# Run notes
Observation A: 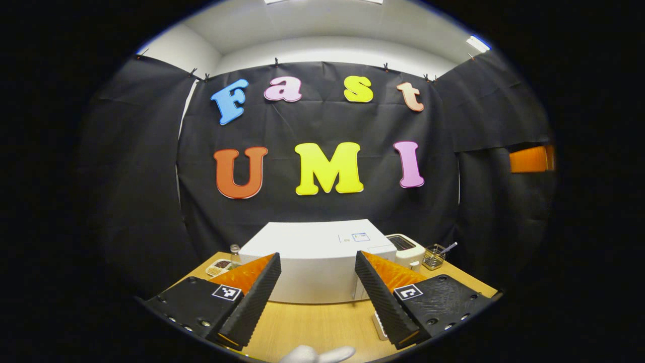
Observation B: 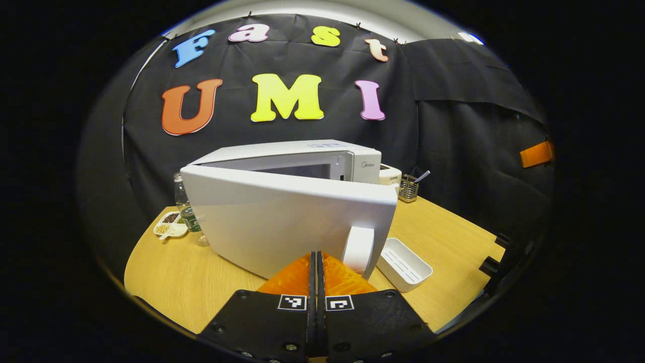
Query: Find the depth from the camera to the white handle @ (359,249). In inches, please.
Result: 4.5 inches
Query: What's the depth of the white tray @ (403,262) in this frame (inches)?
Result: 10.6 inches
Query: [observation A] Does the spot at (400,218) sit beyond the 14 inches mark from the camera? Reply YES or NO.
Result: YES
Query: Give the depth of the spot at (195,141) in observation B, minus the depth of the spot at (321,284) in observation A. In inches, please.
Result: 6.7 inches
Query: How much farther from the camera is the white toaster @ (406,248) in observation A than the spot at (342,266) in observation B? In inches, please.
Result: 13.1 inches
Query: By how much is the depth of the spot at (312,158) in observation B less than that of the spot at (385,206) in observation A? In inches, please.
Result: 18.6 inches
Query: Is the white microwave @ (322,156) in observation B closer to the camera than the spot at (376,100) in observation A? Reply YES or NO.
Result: YES
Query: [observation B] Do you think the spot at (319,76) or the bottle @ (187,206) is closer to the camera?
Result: the bottle @ (187,206)
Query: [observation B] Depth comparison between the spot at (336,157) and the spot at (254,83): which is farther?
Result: the spot at (254,83)
